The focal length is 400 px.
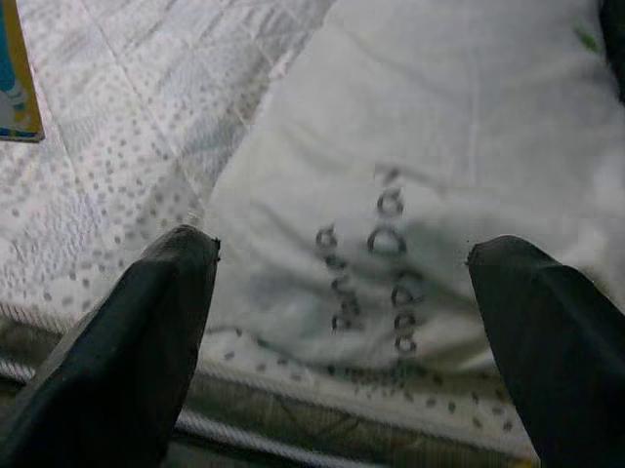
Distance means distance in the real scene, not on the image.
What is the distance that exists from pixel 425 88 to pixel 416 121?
3.6 centimetres

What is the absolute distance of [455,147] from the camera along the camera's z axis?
0.835 ft

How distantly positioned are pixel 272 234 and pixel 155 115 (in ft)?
0.988

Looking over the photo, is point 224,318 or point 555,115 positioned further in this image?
point 224,318

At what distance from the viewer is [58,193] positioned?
1.320 ft

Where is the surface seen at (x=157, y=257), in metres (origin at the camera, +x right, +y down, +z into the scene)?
(-0.030, 0.005, 0.077)

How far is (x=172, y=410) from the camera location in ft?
0.247

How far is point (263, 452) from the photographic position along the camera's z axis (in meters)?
0.336

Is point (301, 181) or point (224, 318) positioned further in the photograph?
point (224, 318)

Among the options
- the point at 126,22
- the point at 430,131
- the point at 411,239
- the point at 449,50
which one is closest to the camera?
the point at 411,239

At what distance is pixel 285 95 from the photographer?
34.2 centimetres

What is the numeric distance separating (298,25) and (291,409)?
0.583 m

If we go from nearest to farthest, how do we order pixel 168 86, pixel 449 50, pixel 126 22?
1. pixel 449 50
2. pixel 168 86
3. pixel 126 22

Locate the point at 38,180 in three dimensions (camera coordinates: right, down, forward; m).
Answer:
(-0.281, -0.052, 0.411)

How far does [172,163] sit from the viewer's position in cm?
44.4

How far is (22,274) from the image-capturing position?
13.66 inches

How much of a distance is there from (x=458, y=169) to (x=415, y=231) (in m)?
0.051

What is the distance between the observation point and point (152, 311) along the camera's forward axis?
0.065 meters

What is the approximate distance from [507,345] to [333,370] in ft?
0.814

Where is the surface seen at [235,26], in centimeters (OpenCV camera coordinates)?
(-11.9, -32.4, 62.9)

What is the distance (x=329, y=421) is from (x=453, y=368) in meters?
0.104

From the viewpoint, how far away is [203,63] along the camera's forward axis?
1.840 feet
